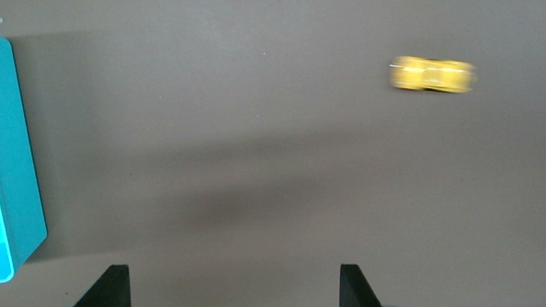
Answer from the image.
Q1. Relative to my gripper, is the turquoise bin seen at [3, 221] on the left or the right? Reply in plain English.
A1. Relative to my fingers, the turquoise bin seen at [3, 221] is on my left.

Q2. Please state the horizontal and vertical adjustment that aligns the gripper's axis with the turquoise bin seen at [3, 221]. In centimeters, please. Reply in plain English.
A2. Aligning the claw with the turquoise bin seen at [3, 221] in the gripper's frame takes 30.6cm to the left and 6.7cm down.

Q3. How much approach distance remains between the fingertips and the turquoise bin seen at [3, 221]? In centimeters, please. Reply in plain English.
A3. The remaining forward travel before the fingers are even with the turquoise bin seen at [3, 221] is 26.6cm.

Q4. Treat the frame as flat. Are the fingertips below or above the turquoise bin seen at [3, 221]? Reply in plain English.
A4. In the frame, the fingertips are below the turquoise bin seen at [3, 221].

